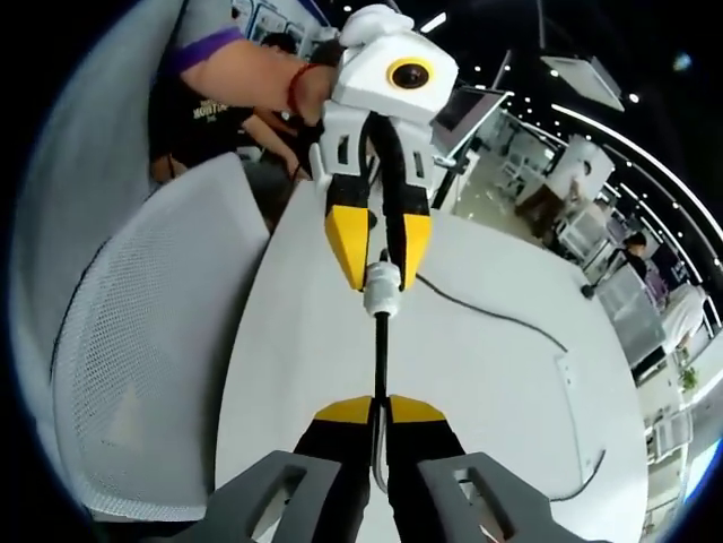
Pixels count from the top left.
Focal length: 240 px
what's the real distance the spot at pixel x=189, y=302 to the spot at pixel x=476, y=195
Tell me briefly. About 3689 mm, straight-line.
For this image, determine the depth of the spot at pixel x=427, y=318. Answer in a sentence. I'd say 361 mm.
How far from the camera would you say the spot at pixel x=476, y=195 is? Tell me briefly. Maybe 3178 mm.
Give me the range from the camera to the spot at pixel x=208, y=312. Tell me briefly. Estimated at 243 mm.
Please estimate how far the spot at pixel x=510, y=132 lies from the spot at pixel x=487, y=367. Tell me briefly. Around 5815 mm.
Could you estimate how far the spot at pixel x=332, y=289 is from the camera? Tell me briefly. 349 mm from the camera.
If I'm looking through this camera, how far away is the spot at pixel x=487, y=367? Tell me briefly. 327 mm or so.
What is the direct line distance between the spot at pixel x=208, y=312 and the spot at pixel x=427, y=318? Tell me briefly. Approximately 310 mm.
